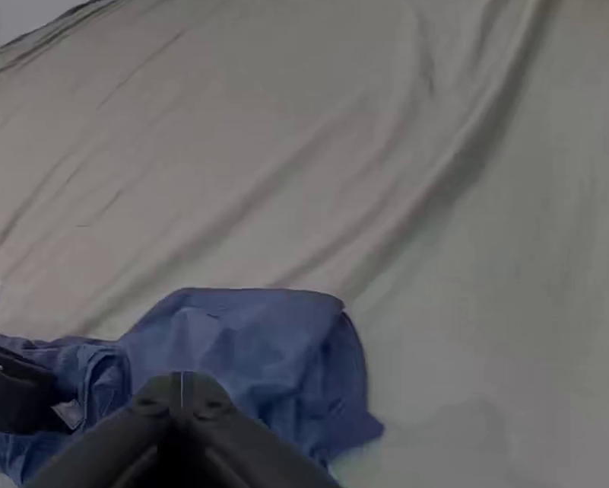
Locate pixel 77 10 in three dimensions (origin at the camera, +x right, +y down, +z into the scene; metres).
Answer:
(-0.747, -0.812, 1.192)

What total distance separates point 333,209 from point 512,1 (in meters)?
0.448

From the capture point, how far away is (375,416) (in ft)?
0.894

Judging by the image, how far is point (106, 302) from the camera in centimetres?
37.9

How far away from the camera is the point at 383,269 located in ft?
1.112

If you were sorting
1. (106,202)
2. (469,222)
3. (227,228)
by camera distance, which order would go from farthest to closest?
(106,202)
(227,228)
(469,222)

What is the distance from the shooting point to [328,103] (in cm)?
48.8

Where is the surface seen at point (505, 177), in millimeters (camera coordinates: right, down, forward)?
(182, -53, 365)

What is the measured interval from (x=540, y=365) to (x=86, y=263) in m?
0.426

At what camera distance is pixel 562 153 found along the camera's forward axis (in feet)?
1.190

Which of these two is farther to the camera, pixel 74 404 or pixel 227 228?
pixel 227 228

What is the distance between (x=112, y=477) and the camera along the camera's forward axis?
0.066 meters

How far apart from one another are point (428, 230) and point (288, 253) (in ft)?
0.386

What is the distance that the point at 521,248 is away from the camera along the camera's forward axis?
32.1 centimetres

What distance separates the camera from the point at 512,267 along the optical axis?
1.029ft

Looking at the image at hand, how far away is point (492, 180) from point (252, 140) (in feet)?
0.861

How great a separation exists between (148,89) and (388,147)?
1.402 ft

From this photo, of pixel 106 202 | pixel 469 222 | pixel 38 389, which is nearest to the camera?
pixel 38 389

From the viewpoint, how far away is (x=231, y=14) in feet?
2.446

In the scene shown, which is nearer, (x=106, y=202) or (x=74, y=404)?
(x=74, y=404)

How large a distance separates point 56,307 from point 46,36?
1176 mm

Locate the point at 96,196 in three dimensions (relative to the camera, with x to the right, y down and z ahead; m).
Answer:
(-0.258, -0.057, 0.492)

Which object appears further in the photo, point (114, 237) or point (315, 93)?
point (315, 93)
